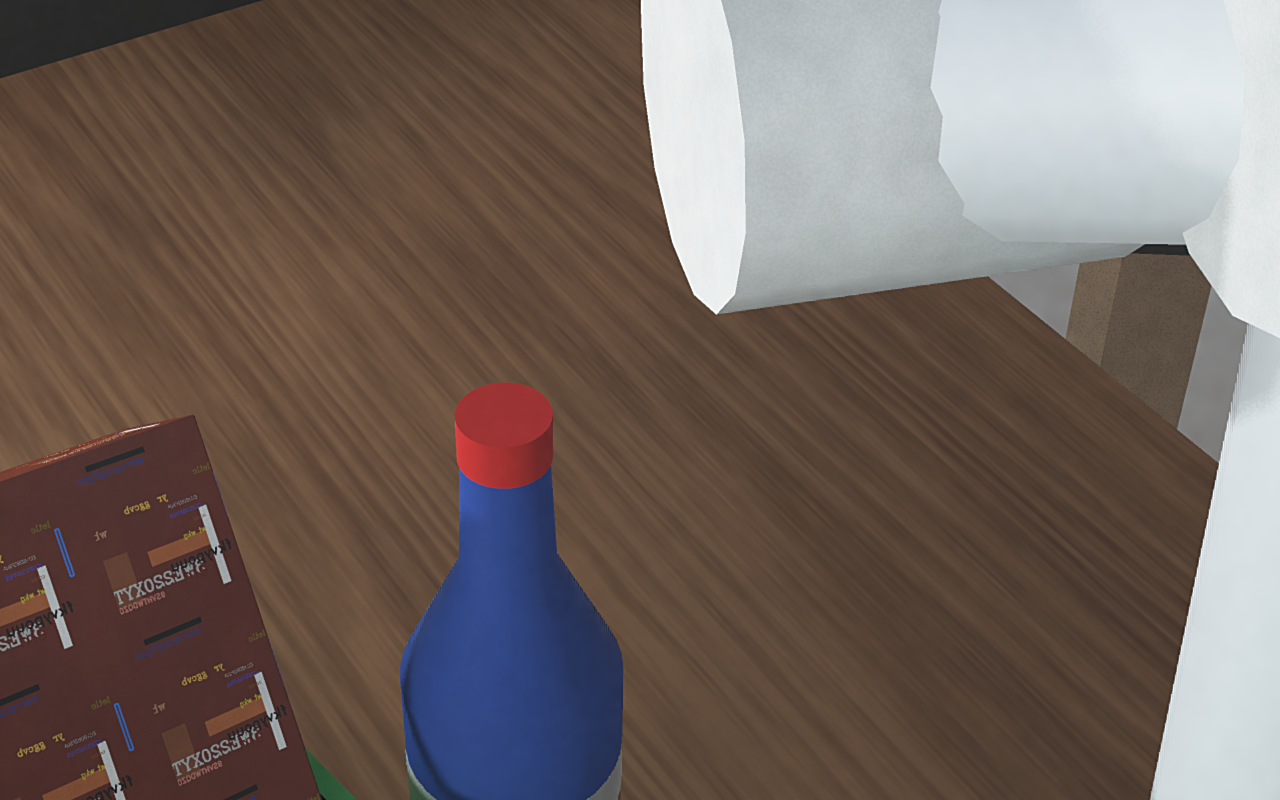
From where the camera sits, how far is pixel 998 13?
0.532m

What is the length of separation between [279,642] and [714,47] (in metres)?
0.524

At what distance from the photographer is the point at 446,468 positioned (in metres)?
1.087

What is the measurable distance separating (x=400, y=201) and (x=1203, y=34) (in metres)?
0.804

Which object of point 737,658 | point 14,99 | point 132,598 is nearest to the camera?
point 132,598

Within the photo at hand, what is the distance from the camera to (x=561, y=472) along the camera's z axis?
3.565ft

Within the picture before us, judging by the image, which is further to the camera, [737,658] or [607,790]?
[737,658]

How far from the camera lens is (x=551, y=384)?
3.730 feet

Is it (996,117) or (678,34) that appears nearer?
(996,117)

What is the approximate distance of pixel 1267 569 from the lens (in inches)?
22.06

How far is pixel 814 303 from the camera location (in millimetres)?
1192

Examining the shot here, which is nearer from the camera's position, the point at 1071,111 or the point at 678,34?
the point at 1071,111

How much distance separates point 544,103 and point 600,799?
0.666 meters

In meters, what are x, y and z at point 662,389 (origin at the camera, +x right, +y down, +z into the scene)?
(0.012, -0.005, 1.136)

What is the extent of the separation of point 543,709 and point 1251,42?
0.333m

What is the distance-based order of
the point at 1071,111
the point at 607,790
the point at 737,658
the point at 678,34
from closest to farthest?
the point at 1071,111 < the point at 678,34 < the point at 607,790 < the point at 737,658

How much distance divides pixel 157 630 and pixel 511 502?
4.53 inches

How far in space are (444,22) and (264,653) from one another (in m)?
0.785

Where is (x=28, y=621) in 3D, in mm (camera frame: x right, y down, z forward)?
(-180, 65, 642)

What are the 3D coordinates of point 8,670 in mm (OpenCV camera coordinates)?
(-185, 79, 637)

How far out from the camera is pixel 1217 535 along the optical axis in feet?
1.905

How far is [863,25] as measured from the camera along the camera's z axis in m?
0.538

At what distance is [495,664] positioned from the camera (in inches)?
27.68
